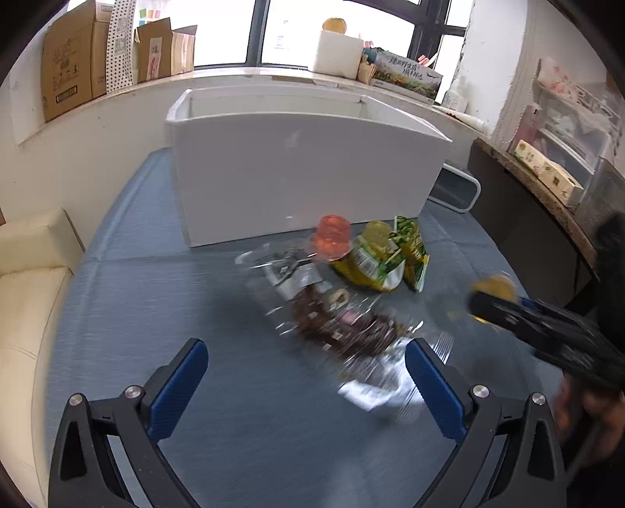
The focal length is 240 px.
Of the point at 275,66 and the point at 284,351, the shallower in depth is the point at 284,351.
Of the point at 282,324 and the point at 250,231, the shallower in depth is the point at 282,324.
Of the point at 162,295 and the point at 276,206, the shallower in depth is the point at 162,295.
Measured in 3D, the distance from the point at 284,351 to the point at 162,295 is 109 millimetres.
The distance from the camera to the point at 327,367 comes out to 156 millimetres.
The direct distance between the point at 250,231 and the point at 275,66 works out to 918 millimetres.
